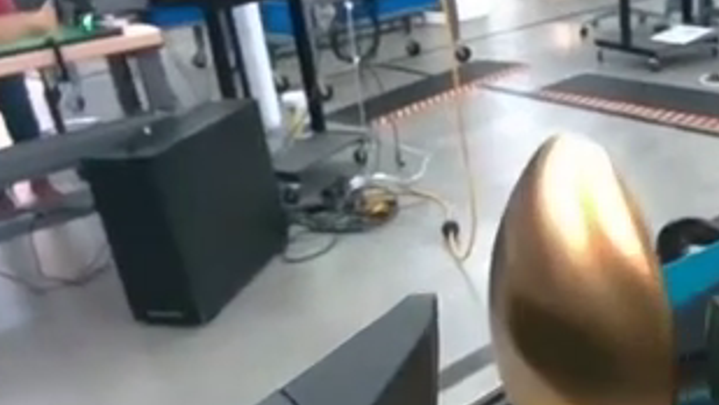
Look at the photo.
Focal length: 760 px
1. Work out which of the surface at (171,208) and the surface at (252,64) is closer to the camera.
surface at (171,208)
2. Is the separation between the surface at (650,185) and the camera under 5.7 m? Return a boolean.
True
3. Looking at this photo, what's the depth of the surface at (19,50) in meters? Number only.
2.64
